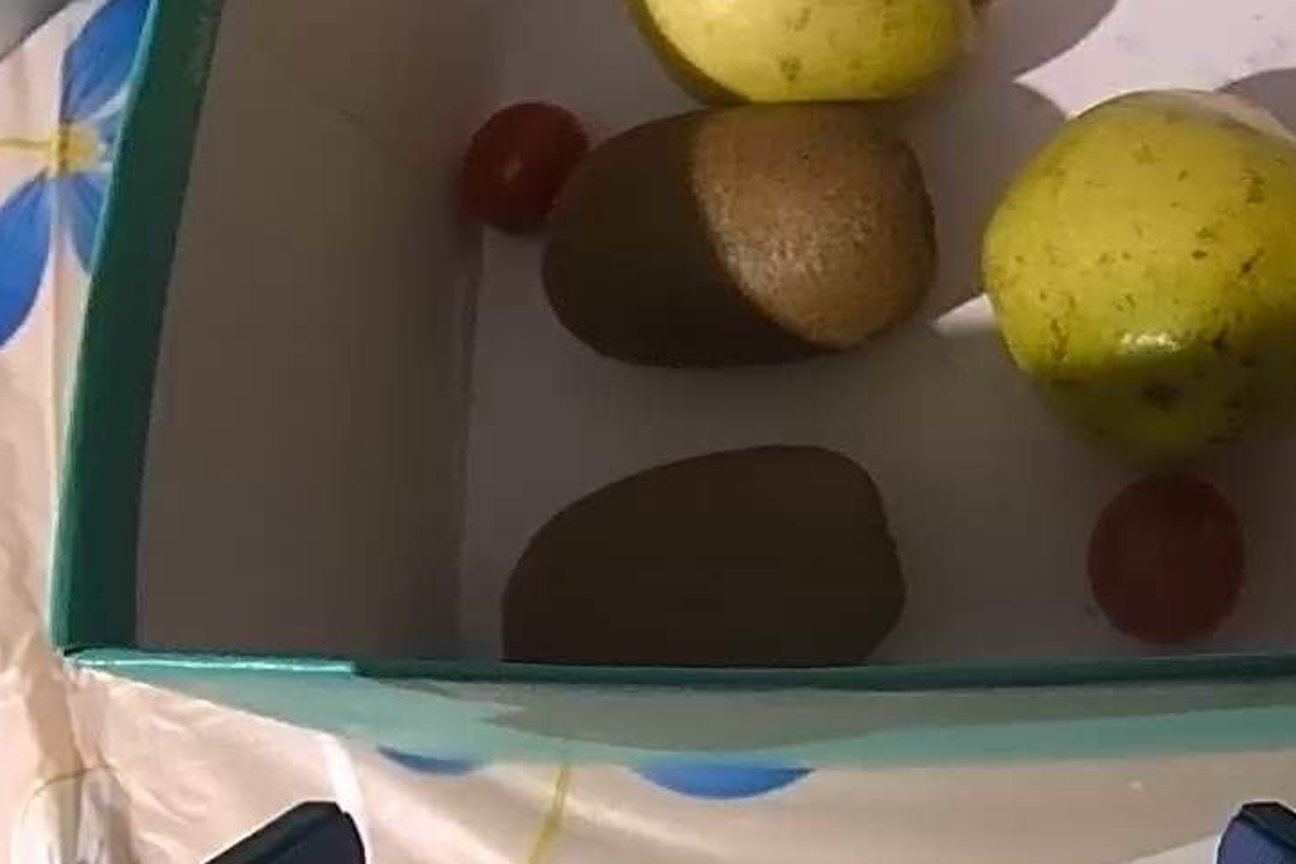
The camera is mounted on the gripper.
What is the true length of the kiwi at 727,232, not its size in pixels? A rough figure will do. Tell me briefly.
Roughly 3 in at its longest.
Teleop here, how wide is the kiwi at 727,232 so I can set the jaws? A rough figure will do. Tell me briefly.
It's about 2 in across.
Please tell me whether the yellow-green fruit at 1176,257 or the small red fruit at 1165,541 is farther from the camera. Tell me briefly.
I think the small red fruit.
